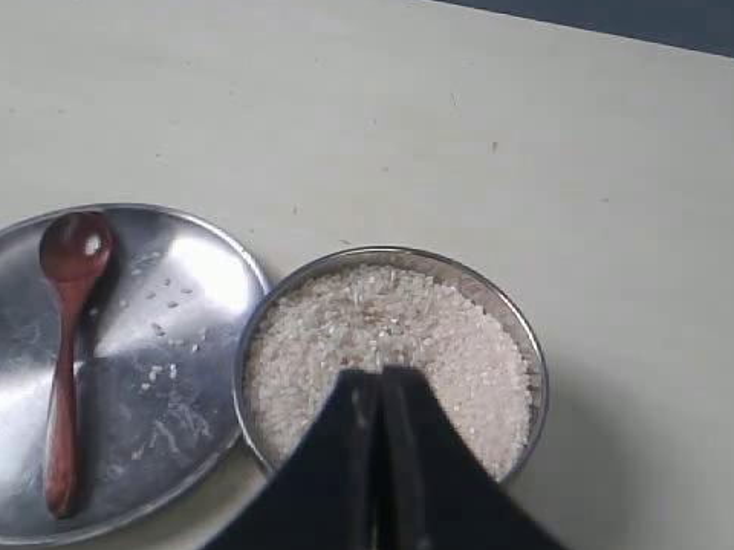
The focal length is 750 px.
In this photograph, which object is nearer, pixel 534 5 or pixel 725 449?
pixel 725 449

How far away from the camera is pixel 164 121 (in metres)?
0.537

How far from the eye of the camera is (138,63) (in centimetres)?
57.9

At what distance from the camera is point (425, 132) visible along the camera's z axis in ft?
1.775

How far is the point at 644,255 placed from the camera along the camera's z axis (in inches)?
18.55

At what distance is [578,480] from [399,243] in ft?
0.569

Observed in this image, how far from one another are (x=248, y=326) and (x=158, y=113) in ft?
0.847

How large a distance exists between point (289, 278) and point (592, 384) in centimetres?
17.5

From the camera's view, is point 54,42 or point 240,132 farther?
point 54,42

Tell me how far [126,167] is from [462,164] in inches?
8.96

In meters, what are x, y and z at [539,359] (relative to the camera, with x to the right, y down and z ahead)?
(0.077, 0.038, 0.339)

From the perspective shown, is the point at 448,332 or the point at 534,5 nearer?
the point at 448,332

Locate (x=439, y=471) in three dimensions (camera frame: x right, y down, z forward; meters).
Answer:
(0.008, 0.022, 0.086)

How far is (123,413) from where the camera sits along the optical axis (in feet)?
1.274

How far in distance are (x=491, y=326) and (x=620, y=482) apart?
0.100 metres

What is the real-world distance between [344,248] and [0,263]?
0.196 meters

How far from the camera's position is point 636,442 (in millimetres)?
390

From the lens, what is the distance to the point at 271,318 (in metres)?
0.355

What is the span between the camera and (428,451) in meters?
0.091

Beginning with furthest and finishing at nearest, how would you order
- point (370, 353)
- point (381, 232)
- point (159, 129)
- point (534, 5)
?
point (534, 5) → point (159, 129) → point (381, 232) → point (370, 353)

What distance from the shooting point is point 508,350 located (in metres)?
0.356

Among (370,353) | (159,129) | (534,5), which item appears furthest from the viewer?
(534,5)

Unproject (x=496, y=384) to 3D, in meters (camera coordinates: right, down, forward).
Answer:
(0.059, 0.049, 0.344)
